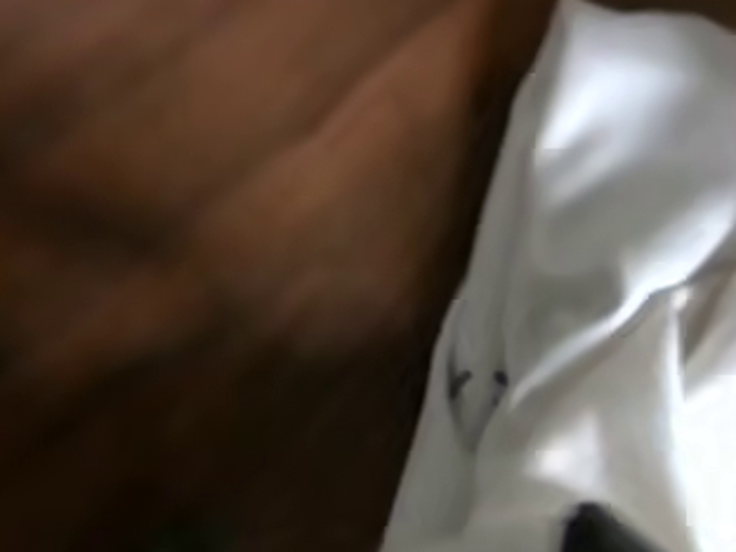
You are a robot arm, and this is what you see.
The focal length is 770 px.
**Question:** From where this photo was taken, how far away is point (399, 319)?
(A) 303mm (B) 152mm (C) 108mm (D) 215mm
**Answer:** (B)

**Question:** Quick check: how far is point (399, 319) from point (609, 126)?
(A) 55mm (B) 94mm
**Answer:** (A)

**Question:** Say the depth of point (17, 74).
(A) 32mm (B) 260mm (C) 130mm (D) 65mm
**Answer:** (C)

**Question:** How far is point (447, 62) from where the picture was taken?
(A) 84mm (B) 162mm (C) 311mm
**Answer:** (B)

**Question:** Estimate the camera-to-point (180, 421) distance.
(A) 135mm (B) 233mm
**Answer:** (A)

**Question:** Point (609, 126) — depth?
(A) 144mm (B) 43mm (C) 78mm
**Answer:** (A)

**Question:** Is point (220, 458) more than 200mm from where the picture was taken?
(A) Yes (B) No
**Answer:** (B)

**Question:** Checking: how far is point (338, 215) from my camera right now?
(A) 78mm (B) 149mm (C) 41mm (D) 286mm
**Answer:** (B)

